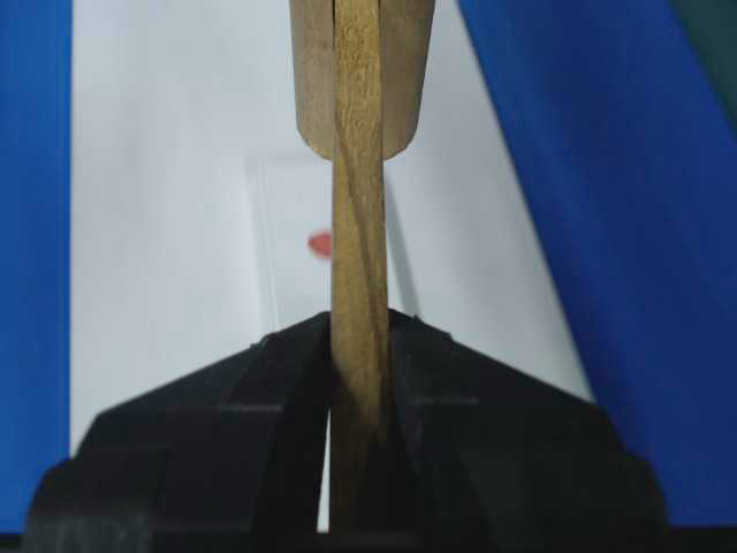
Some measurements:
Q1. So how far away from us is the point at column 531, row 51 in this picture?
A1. about 43.1 centimeters

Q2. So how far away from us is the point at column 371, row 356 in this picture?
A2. about 12.3 centimeters

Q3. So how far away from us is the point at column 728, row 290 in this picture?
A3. about 37.3 centimeters

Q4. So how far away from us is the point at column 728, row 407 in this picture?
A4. about 34.2 centimeters

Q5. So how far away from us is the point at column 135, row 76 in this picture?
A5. about 38.0 centimeters

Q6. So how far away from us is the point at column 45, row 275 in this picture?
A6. about 32.3 centimeters

